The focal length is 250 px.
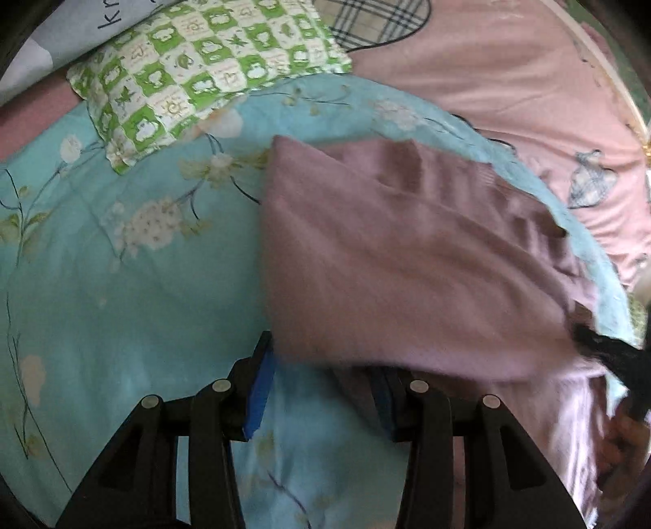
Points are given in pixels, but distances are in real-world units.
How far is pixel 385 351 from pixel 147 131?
10.57 inches

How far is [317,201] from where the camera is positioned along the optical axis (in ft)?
0.540

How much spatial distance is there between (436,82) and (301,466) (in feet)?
1.566

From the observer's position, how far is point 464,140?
0.937ft

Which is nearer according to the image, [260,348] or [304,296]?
[260,348]

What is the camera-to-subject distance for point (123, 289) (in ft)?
0.372

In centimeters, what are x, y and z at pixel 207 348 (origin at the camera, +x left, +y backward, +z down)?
(5.7, -11.3, 3.8)

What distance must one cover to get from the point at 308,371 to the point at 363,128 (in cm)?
24.5

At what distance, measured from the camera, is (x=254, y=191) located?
17.7cm

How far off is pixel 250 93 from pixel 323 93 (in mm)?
88

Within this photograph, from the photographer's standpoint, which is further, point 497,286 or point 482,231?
point 482,231

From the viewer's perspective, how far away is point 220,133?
0.202 m

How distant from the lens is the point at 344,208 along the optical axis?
166 mm

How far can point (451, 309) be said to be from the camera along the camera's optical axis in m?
0.132

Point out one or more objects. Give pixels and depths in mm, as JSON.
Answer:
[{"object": "teal floral quilt", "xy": [122, 293], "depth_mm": 112}, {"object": "mauve knit sweater", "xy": [406, 261], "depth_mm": 150}, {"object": "green-and-white checked cushion", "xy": [204, 73], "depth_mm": 181}]

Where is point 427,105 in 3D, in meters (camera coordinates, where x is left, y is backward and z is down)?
(-0.165, -0.301, -0.260)

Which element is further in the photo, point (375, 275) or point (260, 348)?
point (375, 275)

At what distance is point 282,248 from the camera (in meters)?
0.139
